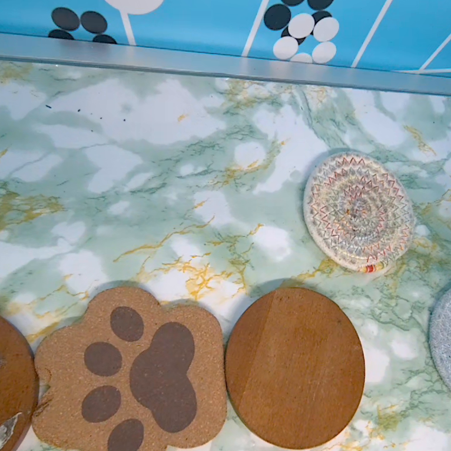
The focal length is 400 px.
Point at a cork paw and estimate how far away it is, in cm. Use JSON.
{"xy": [132, 370], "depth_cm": 26.9}
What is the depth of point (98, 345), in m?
0.267
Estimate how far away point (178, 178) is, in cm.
31.7
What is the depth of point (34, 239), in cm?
27.6
